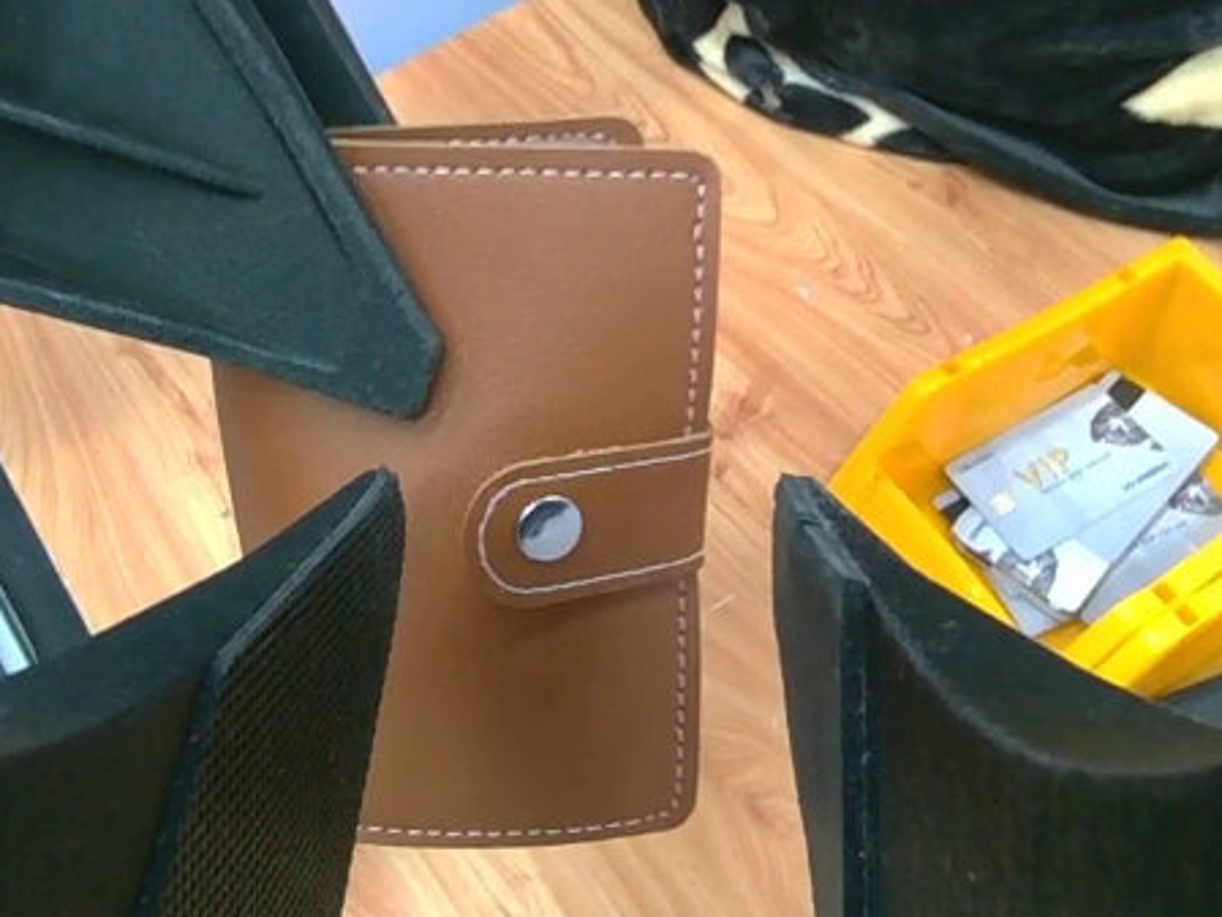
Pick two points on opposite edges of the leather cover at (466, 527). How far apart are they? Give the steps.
Real size ≈ 10.4 cm
Edges: (466, 129), (466, 844)
Size in pixels = 844 - 129 = 715 px
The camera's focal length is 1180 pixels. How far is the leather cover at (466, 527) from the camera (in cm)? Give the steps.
Distance = focal length × real size / size in pixels = 1180 × 10.4 / 715 = 17.2 cm
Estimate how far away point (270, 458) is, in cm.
17.1
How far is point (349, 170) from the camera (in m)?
0.160
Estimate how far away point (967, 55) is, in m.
0.569
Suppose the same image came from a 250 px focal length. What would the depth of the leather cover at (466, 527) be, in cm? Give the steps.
Distance = focal length × real size / size in pixels = 250 × 10.4 / 715 = 3.6 cm
